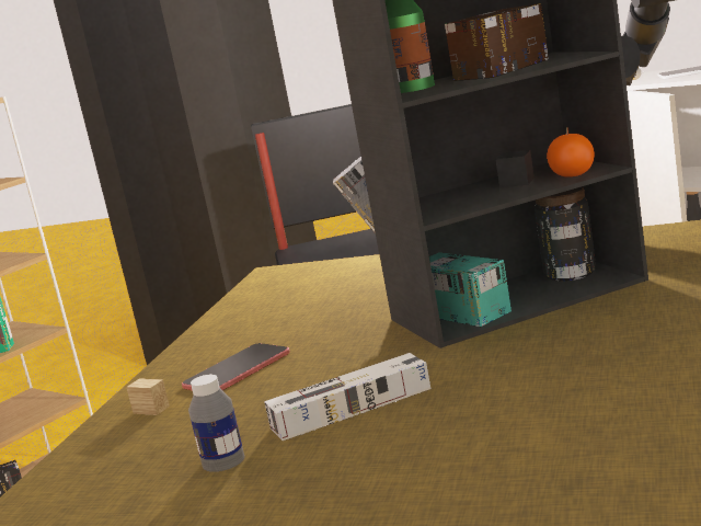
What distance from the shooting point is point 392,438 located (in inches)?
44.97

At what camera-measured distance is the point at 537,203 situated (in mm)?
1528

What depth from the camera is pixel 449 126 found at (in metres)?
1.509

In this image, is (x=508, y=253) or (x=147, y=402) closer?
(x=147, y=402)

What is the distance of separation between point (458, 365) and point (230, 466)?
1.098 feet

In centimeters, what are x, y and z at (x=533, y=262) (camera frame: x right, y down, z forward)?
(28.9, -0.1, 160.6)

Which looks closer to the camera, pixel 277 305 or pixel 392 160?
pixel 392 160

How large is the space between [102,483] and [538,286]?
70.8 centimetres

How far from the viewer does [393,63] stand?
4.208 ft

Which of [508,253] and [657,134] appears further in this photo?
[657,134]

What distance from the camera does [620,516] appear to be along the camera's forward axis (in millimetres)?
906

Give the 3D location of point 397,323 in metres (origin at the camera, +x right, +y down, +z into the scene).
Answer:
(0.069, 0.090, 1.512)

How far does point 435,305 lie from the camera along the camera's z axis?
136.8 centimetres

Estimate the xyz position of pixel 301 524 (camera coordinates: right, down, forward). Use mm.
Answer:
(-48, 256, 997)

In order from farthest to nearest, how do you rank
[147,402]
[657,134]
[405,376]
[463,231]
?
1. [657,134]
2. [463,231]
3. [147,402]
4. [405,376]

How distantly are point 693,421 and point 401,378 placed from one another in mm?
347

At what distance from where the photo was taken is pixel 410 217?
135.7 centimetres

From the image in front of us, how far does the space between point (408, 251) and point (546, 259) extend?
0.854ft

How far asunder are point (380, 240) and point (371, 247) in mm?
1466

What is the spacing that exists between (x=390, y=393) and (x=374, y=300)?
417mm

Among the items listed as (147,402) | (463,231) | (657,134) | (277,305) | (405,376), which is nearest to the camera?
(405,376)

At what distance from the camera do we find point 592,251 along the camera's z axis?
153.3cm

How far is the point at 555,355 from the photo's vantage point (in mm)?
1284
